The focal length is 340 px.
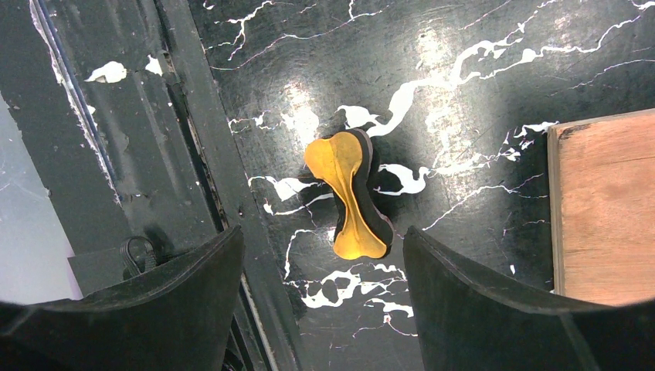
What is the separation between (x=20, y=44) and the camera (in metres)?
0.218

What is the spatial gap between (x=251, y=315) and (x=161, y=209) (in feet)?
0.333

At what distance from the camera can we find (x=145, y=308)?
67mm

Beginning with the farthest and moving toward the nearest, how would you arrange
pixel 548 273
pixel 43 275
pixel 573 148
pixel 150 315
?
pixel 43 275 → pixel 548 273 → pixel 573 148 → pixel 150 315

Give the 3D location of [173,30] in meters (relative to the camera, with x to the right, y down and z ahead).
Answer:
(-0.096, -0.098, 0.205)

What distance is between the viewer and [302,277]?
0.756 ft

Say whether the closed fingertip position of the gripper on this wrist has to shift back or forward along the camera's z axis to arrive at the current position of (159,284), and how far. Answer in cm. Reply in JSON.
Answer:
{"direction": "back", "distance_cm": 6.8}

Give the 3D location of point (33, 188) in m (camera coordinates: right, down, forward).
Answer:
(-0.218, 0.000, 0.245)

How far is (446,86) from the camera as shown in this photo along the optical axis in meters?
0.188

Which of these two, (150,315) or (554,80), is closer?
(150,315)

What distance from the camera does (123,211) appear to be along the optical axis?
23.8cm

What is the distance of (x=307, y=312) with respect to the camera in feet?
0.776

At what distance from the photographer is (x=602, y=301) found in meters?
0.191

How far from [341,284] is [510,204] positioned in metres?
0.118

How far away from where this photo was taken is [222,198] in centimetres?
22.8

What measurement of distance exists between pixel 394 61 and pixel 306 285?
154mm

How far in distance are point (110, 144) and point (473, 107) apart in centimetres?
23.6

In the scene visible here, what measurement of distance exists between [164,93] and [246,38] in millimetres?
66

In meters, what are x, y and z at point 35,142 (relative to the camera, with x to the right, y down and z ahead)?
(-0.207, -0.033, 0.235)

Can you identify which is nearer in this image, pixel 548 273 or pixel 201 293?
pixel 201 293

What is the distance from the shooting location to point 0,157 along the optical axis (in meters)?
0.242

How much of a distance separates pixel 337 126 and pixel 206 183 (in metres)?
0.098

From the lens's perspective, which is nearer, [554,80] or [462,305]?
[462,305]

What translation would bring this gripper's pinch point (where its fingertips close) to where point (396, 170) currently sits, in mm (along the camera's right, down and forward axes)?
(49, -29, 54)

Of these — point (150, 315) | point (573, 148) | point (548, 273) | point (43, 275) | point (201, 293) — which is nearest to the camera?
point (150, 315)

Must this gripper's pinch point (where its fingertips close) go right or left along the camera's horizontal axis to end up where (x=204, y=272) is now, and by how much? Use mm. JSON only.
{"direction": "left", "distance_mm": 28}

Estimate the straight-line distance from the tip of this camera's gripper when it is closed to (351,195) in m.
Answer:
0.042
